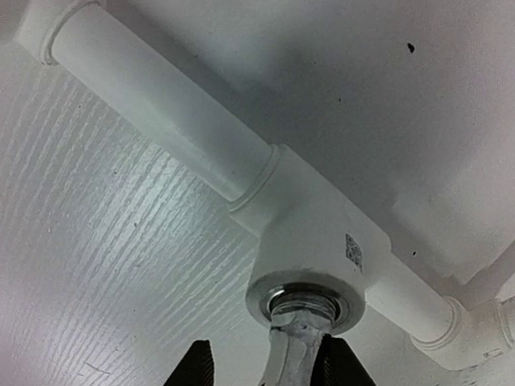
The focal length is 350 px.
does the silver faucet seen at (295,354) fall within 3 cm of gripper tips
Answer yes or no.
yes

